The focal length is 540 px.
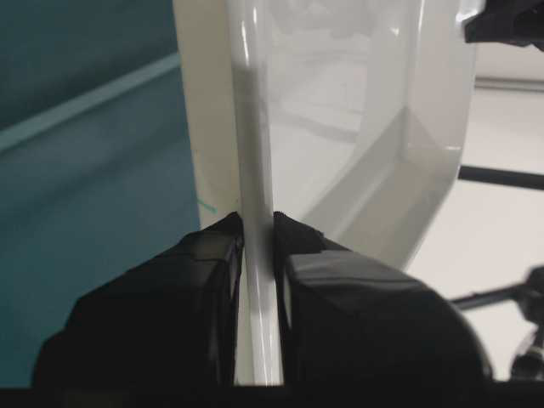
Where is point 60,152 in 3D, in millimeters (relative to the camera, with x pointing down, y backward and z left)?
(-39, -433, 161)

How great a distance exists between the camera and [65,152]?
437 millimetres

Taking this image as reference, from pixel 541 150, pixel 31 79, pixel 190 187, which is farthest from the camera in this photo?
pixel 541 150

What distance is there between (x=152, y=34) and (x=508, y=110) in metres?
0.945

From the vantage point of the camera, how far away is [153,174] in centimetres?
53.1

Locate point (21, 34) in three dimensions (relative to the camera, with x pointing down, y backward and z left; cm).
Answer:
(-12.0, -38.9, 17.4)

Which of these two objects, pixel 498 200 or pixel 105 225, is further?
pixel 498 200

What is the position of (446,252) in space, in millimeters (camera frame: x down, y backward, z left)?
(125, -1316, -450)

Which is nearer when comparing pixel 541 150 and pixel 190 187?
pixel 190 187

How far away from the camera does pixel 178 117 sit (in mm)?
548

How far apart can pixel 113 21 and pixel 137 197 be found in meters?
0.161

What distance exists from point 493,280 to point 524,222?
0.492ft

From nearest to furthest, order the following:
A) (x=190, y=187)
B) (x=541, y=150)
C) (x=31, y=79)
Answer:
(x=31, y=79) < (x=190, y=187) < (x=541, y=150)

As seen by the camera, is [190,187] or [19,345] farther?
[190,187]

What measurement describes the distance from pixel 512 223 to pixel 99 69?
107.9 centimetres

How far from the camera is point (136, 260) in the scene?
0.530 m

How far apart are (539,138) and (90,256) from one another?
3.324 ft

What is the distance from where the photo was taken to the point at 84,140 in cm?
45.2

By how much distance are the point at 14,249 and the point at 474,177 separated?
684 mm

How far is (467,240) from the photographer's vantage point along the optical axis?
1293 millimetres

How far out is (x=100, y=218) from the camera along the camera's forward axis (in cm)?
48.2

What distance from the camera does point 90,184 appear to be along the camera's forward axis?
0.465 m

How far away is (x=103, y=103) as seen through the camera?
462mm
